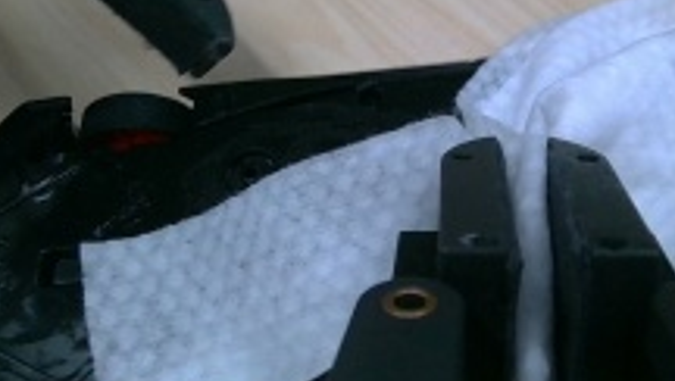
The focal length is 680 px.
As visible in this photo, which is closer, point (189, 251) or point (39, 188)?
point (189, 251)

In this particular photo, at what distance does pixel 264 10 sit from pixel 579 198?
0.462ft

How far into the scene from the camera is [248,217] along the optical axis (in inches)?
4.00

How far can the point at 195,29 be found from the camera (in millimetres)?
143

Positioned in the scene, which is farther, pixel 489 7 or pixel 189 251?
pixel 489 7

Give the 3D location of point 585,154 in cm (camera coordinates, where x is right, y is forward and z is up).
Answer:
(3.4, 9.0, 0.5)

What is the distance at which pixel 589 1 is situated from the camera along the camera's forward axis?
0.624ft

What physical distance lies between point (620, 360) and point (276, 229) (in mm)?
50

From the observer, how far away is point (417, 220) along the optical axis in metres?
0.10

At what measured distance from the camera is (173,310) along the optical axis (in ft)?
0.33

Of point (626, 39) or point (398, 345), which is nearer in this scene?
point (398, 345)

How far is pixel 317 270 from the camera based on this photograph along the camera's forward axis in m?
0.10

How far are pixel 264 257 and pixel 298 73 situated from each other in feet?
0.31

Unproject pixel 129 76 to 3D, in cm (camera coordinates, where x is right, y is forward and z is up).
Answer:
(-5.4, 18.9, 3.1)

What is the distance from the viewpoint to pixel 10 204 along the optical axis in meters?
0.13

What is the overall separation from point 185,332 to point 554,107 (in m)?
0.06

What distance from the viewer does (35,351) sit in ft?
0.36

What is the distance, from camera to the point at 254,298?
9.8cm

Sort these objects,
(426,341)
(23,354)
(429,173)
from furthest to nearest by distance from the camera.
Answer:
(23,354), (429,173), (426,341)

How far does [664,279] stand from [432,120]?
1.84 inches

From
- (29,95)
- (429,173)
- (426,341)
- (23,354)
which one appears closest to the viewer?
(426,341)

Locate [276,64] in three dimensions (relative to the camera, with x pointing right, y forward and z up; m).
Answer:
(-0.016, 0.188, 0.035)

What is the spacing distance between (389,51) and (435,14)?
2.0 cm
